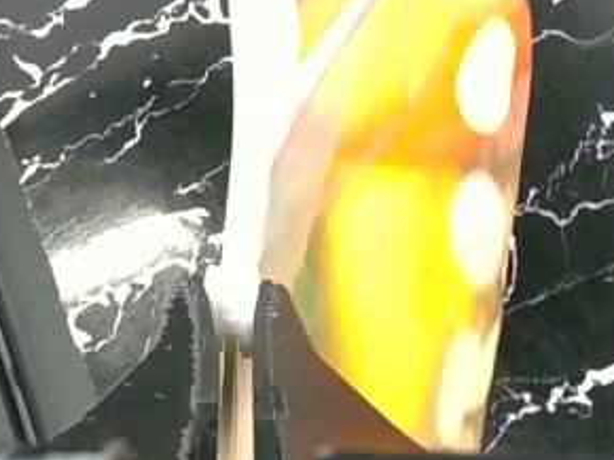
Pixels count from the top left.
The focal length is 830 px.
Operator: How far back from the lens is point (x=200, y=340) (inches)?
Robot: 4.4 inches from the camera.
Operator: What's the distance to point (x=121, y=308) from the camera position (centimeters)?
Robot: The depth is 40.5 centimeters.
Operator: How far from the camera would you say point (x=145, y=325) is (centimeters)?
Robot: About 40.3 centimeters.
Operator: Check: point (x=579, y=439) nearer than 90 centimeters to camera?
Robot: Yes.
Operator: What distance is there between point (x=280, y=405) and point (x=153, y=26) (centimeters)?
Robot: Approximately 37.6 centimeters.
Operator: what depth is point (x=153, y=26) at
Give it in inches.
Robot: Maybe 17.1 inches.
